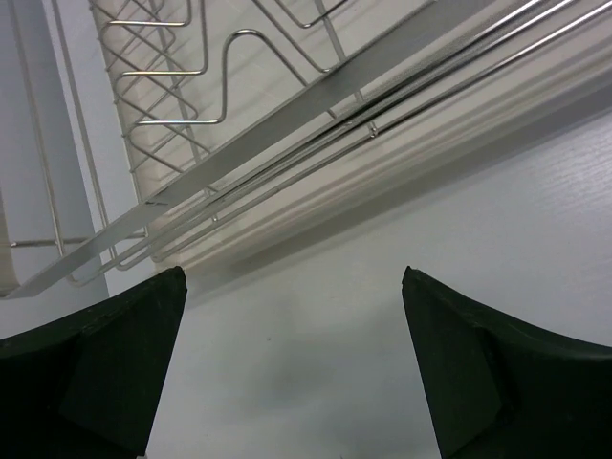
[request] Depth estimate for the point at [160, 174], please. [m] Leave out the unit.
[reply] 0.279
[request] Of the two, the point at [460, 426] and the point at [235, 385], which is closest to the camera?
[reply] point at [460, 426]
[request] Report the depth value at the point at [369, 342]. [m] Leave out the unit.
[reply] 0.217
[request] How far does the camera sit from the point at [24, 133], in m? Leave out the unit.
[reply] 0.450
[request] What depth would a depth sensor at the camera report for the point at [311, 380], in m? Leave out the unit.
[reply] 0.236
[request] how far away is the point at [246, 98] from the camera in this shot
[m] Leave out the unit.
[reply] 0.242
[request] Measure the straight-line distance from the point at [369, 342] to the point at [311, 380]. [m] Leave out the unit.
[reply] 0.049
